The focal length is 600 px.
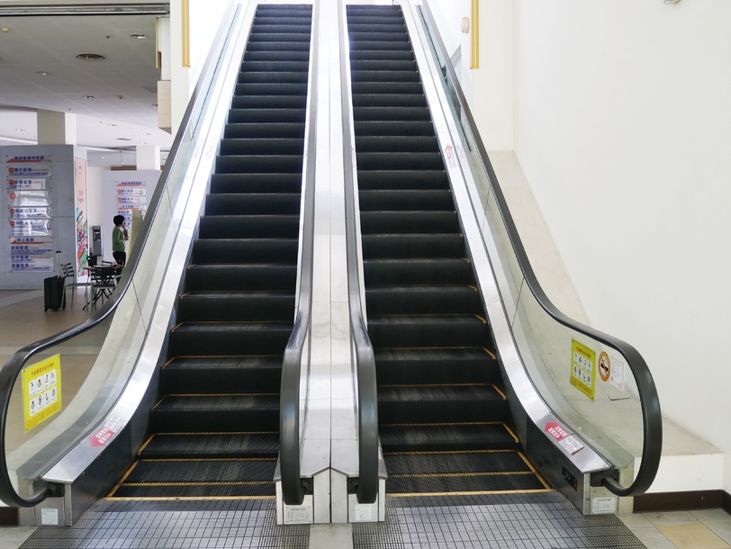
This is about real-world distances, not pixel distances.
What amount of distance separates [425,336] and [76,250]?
10505mm

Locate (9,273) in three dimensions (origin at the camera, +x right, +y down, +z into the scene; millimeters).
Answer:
(-7430, -32, 12574)

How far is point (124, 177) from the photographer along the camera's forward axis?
16189 millimetres

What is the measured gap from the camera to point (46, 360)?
2939 mm

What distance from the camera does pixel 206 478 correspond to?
135 inches

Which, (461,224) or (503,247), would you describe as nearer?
(503,247)

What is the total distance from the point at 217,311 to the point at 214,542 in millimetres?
2108

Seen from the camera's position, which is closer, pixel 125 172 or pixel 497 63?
pixel 497 63

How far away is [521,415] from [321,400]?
1235 millimetres

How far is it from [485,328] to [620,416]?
1.59 meters

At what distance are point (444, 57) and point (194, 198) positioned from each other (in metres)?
3.09

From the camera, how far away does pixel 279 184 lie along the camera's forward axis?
19.0 ft

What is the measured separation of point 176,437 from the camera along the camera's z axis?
3.85 m

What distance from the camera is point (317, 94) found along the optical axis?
6230 mm

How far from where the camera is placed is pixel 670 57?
345 centimetres

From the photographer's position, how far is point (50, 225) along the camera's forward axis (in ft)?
40.5

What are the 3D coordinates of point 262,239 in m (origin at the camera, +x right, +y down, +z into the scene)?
(-0.88, -0.30, 5.13)

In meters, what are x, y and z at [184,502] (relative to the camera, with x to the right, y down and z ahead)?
(-0.94, 1.18, 3.14)

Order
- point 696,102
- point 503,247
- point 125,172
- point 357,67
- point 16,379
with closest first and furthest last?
point 16,379, point 696,102, point 503,247, point 357,67, point 125,172

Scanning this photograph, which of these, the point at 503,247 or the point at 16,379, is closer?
the point at 16,379

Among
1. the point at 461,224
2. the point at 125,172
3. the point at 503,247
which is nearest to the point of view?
the point at 503,247

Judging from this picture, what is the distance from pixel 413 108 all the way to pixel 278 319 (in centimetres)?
329

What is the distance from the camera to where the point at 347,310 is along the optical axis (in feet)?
13.9
